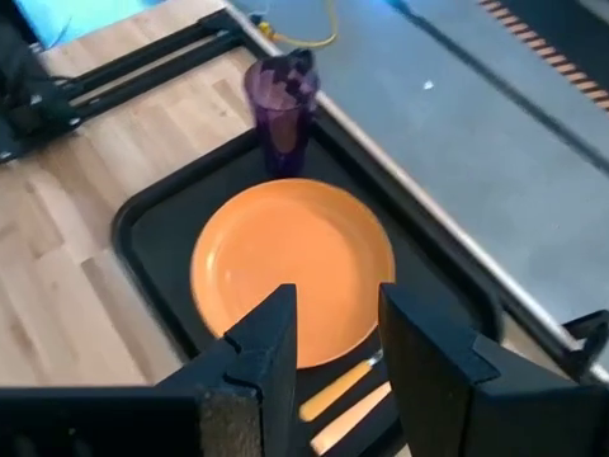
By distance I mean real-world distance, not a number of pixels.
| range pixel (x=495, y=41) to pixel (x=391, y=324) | 2427 mm |
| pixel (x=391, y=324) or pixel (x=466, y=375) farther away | pixel (x=391, y=324) |
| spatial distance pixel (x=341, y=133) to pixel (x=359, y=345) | 316 mm |
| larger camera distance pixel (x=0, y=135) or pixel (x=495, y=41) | pixel (x=495, y=41) |
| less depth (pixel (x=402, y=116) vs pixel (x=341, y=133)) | pixel (x=341, y=133) |
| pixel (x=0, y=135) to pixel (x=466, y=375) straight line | 729 mm |
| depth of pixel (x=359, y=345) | 503 mm |
